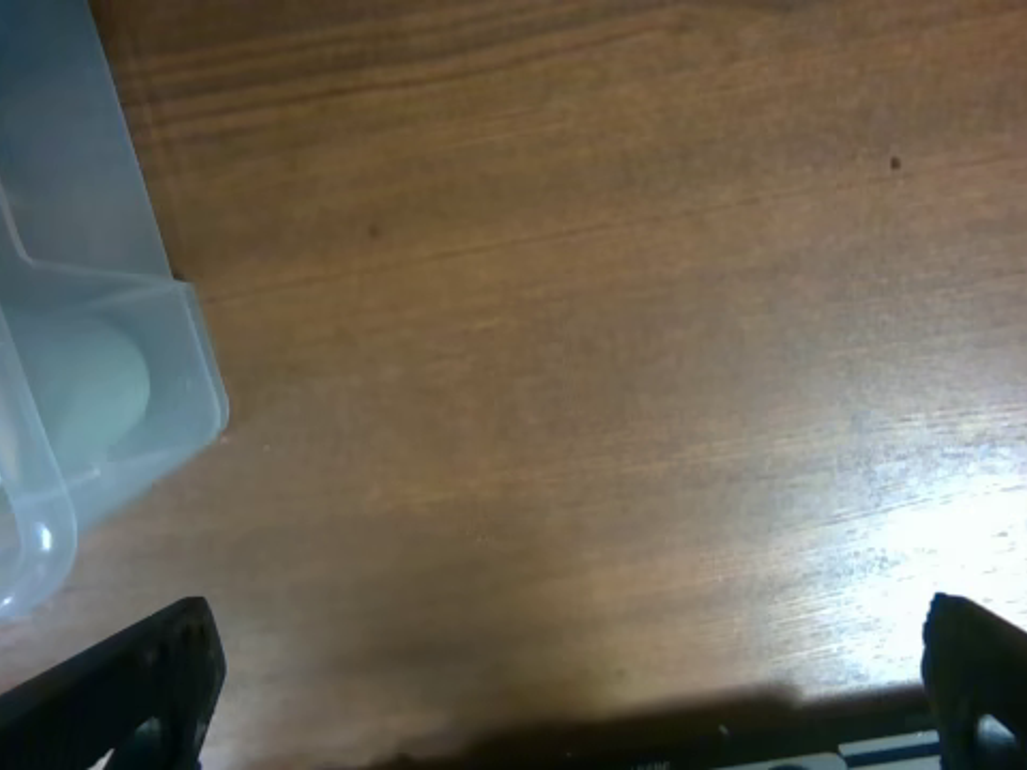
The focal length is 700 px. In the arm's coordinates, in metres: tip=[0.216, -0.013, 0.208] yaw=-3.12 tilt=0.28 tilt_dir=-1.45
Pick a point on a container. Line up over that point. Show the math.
Container: pixel (84, 373)
Where the gripper would land: (573, 390)
Error right in the picture ≈ -0.190 m
Error up in the picture ≈ 0.012 m
Picture right, in the arm's axes = (cos(yaw), sin(yaw)) = (cos(-3.12), sin(-3.12)) = (-1.000, -0.022)
Picture up, in the arm's axes = (-sin(yaw), cos(yaw)) = (0.022, -1.000)
Move = error right · picture right + error up · picture up = -0.190 · (-1.000, -0.022) + 0.012 · (0.022, -1.000) = (0.190, -0.008) m
Goal = tip + move = (0.216, -0.013) + (0.190, -0.008) = (0.406, -0.021) m
Length of the move = √(0.190² + (-0.008)²) = 0.190 m
Lined up already (within 0.02 m)? 0.190 ≥ 0.02, so no
